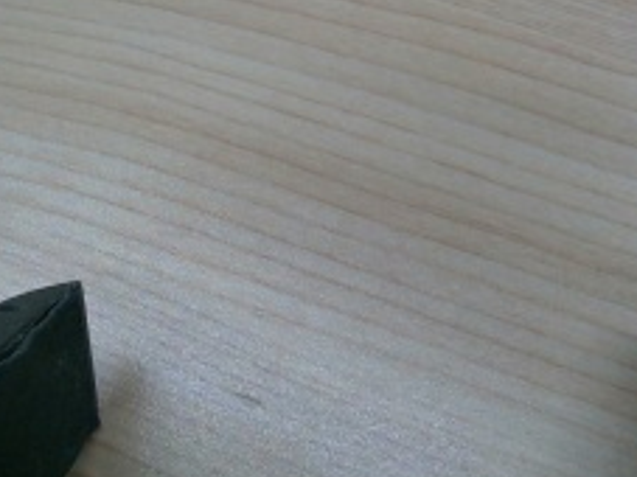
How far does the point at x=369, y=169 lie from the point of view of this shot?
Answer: 4.6 in
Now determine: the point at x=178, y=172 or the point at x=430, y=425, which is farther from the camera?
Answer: the point at x=178, y=172
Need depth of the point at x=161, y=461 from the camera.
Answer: 3.6 in
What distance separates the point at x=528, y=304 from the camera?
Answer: 4.1 in
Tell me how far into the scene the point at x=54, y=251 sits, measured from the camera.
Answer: 4.3 in
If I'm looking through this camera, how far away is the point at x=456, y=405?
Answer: 3.7 in
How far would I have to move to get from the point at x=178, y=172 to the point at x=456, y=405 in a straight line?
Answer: 2.6 in
